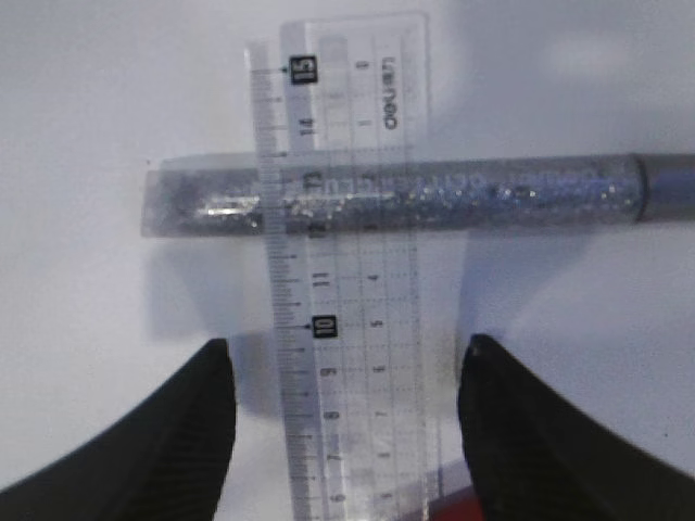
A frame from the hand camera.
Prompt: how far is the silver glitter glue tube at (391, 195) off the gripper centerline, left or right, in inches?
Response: right 0.4

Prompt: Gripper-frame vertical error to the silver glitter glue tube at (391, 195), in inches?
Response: up 1.5

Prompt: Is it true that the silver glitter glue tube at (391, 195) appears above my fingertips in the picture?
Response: yes

